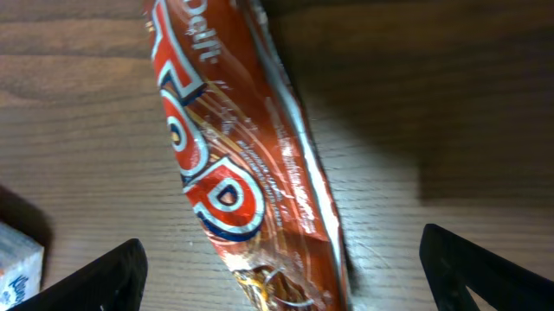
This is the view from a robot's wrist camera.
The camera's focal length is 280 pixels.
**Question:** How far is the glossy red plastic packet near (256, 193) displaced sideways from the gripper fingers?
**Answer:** 0.6 cm to the left

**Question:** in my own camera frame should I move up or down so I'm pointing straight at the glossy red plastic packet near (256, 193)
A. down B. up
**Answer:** B. up

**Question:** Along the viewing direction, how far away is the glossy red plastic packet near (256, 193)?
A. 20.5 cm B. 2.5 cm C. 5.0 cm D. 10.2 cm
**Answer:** D. 10.2 cm

